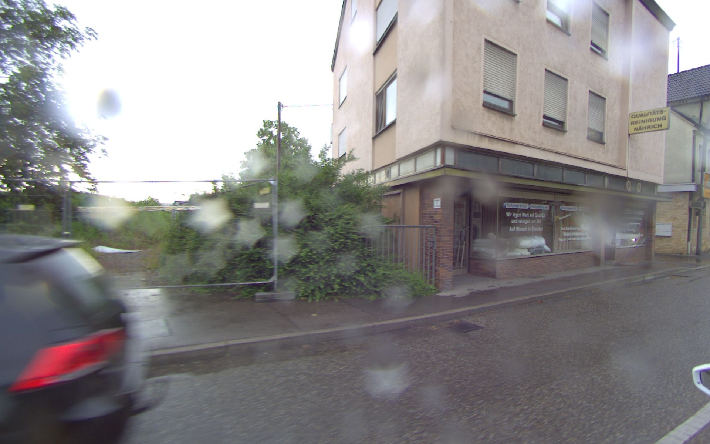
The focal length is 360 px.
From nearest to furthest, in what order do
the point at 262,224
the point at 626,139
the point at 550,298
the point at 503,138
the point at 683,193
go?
the point at 262,224, the point at 550,298, the point at 503,138, the point at 626,139, the point at 683,193

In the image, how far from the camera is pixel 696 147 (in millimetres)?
20176

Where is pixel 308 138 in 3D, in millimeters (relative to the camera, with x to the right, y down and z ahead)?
(-1229, -2061, 9103)

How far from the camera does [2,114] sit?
9083mm

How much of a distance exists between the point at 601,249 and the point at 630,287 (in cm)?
583

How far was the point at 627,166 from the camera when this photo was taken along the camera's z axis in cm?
1335

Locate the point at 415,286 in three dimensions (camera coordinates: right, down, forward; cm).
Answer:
(117, 120, 733)

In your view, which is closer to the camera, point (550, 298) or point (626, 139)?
point (550, 298)

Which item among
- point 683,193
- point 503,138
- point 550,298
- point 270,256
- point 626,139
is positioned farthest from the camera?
point 683,193

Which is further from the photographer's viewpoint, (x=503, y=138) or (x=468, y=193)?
(x=468, y=193)

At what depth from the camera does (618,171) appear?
42.5 feet

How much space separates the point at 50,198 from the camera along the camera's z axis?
12.1 metres

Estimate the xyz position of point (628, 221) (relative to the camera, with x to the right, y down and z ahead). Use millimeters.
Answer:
(10844, -121, 14587)

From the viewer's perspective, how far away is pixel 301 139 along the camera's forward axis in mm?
9233

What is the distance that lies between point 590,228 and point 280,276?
431 inches

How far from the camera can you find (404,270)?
24.6 feet

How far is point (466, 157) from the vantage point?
7917 millimetres

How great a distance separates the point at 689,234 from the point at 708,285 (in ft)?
46.2

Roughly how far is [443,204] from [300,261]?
3188mm

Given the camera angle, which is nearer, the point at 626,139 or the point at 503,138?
the point at 503,138

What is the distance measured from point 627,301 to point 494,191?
3541mm

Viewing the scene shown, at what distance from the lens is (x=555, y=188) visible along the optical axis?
11.0 m

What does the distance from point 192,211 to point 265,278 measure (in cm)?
296
